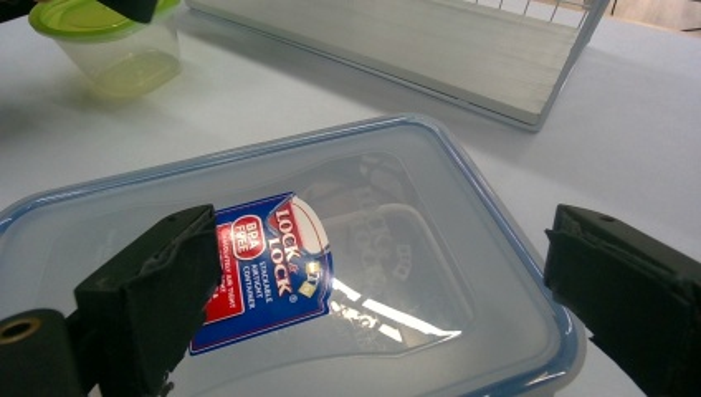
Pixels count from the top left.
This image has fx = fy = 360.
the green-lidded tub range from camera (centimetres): 27.0
